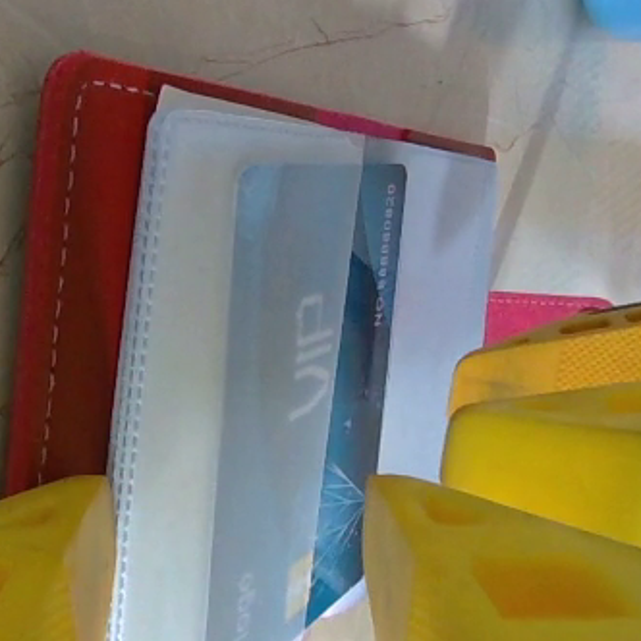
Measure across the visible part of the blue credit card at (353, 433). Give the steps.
Physical size: about 8.6 cm
Opposite edges: (333, 602), (387, 165)
Size in the image = sqrt((387 - 333)^2 + (602 - 165)^2) = 440 px
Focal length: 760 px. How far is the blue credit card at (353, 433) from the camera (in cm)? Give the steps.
Depth = focal length * physical size / size in the image = 760 * 8.6 / 440 = 14.9 cm
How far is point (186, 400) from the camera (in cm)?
10.1
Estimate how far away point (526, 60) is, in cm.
24.5
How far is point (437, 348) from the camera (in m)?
0.176
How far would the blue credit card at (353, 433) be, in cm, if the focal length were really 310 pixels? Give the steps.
Depth = focal length * physical size / size in the image = 310 * 8.6 / 440 = 6.1 cm
